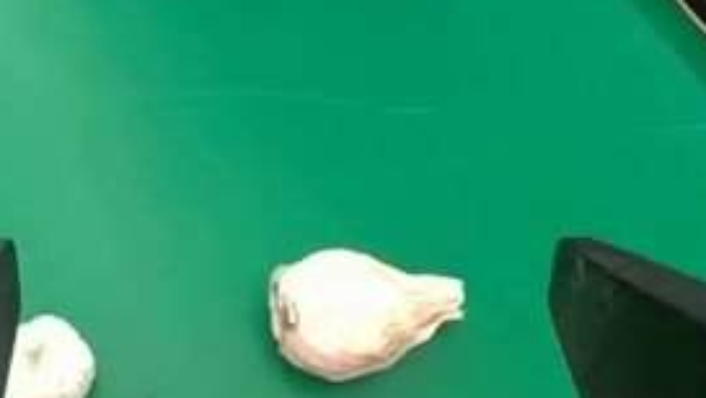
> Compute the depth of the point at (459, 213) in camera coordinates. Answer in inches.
approximately 13.1 inches
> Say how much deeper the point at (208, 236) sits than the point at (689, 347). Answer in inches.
approximately 8.5 inches
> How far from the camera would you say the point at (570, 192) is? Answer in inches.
approximately 13.7 inches
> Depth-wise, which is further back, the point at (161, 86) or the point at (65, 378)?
the point at (161, 86)
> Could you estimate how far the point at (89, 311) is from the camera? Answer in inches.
approximately 11.2 inches
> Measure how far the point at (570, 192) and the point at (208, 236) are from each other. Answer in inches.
approximately 5.6 inches
